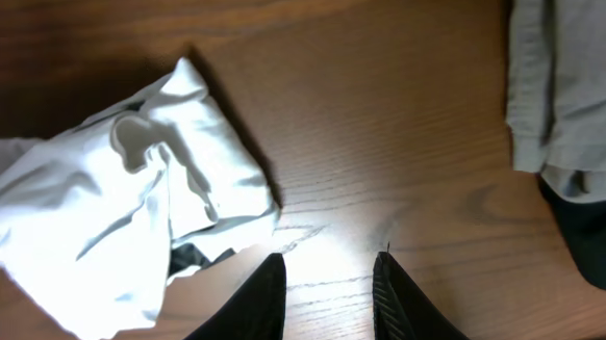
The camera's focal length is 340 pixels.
Input: Is 4.1 inches more than the distance from the fingertips to the white garment at pixel (x=142, y=184)? Write 1 for yes and 0 for no.
Output: 0
Input: Which way is the grey-beige garment at pixel (x=586, y=110) from the fingertips, left or right, and how far? Report lengths in inches.
Output: Right 7.6 inches.
Input: How far should the end effector advance along its axis to be level with the grey-beige garment at pixel (x=586, y=110)? Report lengths in inches.
Output: Around 6.8 inches.
